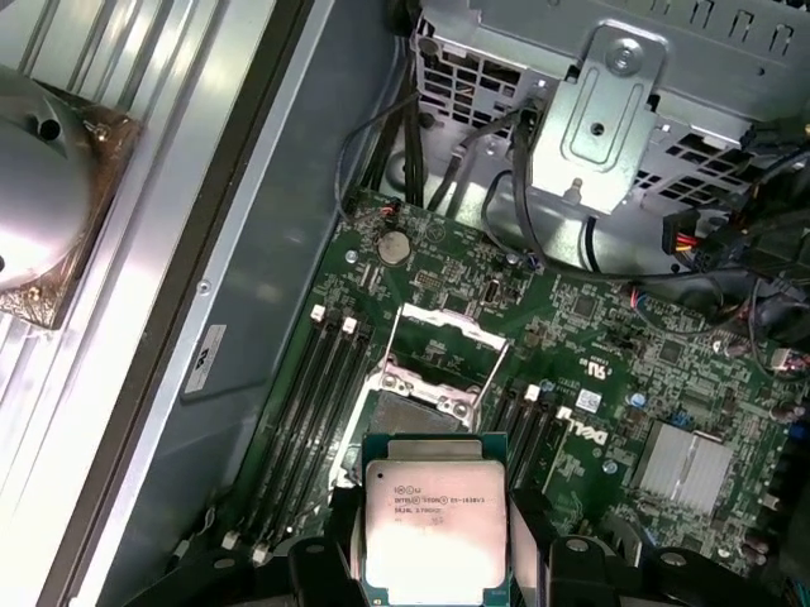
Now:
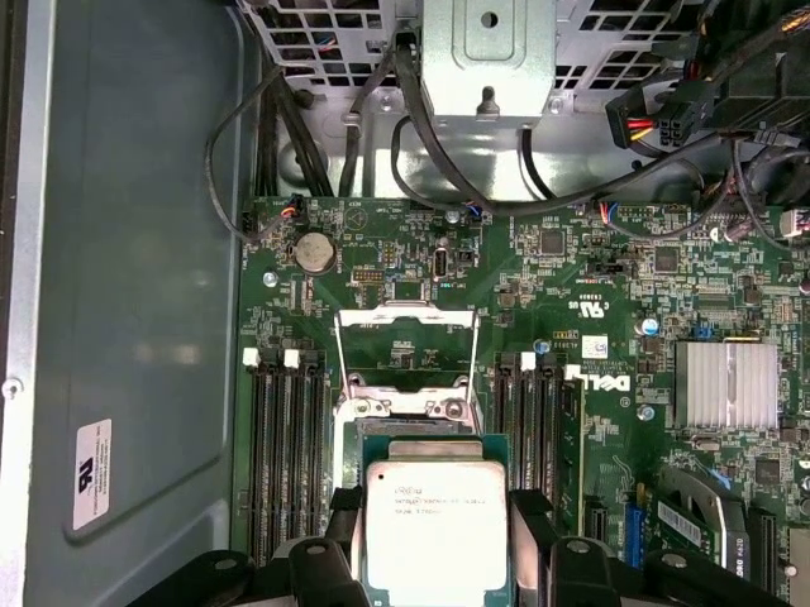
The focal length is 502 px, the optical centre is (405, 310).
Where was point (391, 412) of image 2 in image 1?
[410, 394]
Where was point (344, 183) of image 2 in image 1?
[435, 200]
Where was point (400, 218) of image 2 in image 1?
[471, 244]
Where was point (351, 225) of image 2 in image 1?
[429, 236]
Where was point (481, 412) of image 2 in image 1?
[480, 419]
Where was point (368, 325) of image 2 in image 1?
[421, 322]
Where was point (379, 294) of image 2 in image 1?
[432, 298]
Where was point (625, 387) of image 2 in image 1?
[601, 441]
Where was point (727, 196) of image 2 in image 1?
[737, 319]
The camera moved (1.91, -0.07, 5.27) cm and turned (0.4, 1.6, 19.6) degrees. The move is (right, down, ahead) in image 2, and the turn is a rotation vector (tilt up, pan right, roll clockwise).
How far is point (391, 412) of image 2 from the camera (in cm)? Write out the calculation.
In image 1: (410, 394)
Lens distortion: small
With the camera's turn undone = (410, 394) rotated by (-0.4, -1.6, -19.6) degrees = (425, 393)
Shift in x = 425 - 391 = 34 px
Pixels from centre = 425 - 405 = 20 px
Depth = (focal length * move right - pixels from centre * move ahead) / shift = (502 * 1.91 - 20 * 5.27) / 34 = (958.82 - 105.4) / 34 = 853.42 / 34 = 25.1 cm
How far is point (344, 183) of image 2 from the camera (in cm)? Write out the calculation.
In image 1: (435, 200)
Lens distortion: small
With the camera's turn undone = (435, 200) rotated by (-0.4, -1.6, -19.6) degrees = (383, 202)
Shift in x = 383 - 344 = 39 px
Pixels from centre = 383 - 405 = -22 px
Depth = (focal length * move right - pixels from centre * move ahead) / shift = (502 * 1.91 - (-22) * 5.27) / 39 = (958.82 - (-115.94)) / 39 = 1074.76 / 39 = 27.6 cm
